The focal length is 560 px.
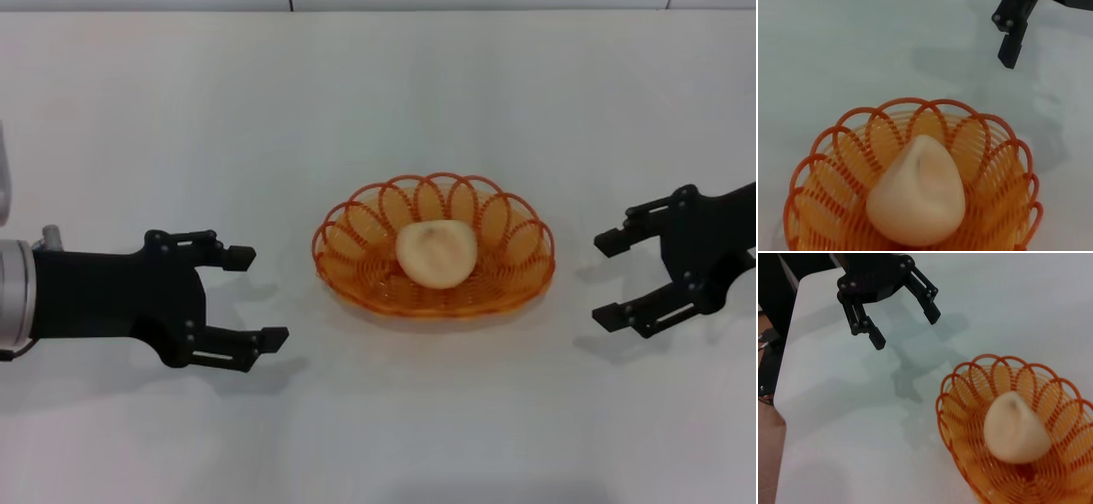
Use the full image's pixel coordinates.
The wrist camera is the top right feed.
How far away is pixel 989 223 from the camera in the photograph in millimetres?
336

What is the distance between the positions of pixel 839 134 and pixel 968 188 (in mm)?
90

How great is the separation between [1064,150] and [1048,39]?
0.187m

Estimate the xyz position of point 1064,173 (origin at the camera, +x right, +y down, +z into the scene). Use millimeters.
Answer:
(99, 34, 415)

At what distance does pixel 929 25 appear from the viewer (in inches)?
23.00

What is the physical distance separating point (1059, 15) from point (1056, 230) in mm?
336

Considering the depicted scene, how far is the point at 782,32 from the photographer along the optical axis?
0.536 metres

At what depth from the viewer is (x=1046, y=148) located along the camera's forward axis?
1.433ft

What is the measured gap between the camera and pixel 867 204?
32.4cm

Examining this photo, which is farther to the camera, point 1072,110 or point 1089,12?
point 1089,12

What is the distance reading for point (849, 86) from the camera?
0.473 m

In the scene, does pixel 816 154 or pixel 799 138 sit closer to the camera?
pixel 816 154

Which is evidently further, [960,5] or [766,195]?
[960,5]

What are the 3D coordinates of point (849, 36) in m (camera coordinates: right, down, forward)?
(-0.075, -0.088, 0.544)

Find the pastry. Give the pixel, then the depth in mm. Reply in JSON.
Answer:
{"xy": [917, 193], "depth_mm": 311}

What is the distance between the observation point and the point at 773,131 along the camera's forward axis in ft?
1.349

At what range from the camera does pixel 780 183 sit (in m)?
0.368

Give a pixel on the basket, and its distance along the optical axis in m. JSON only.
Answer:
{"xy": [822, 177], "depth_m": 0.321}

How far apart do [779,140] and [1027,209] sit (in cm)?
18.9
